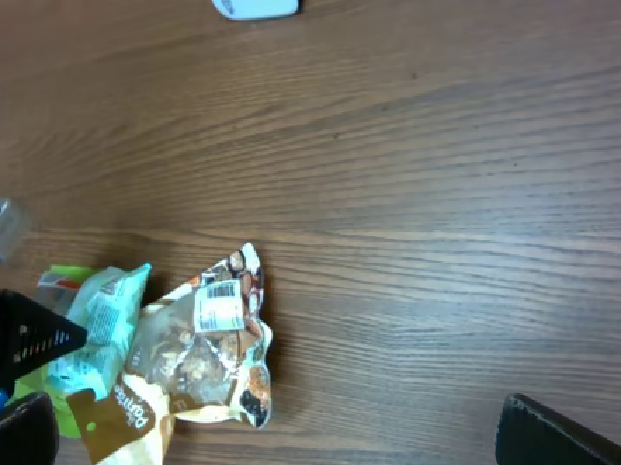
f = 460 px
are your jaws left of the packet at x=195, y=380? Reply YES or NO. NO
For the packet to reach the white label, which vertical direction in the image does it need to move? Up
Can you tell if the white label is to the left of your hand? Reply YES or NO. YES
